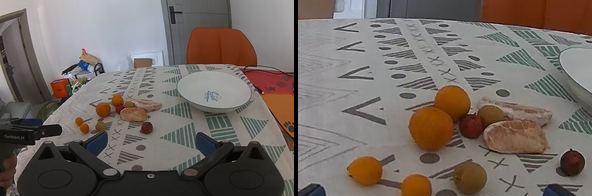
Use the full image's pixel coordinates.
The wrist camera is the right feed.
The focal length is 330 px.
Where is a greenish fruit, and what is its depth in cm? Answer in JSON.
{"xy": [471, 177], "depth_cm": 25.8}
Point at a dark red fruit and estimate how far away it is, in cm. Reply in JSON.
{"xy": [572, 162], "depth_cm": 29.3}
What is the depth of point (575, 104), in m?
0.416
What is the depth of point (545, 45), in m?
0.569
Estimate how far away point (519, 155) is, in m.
0.317
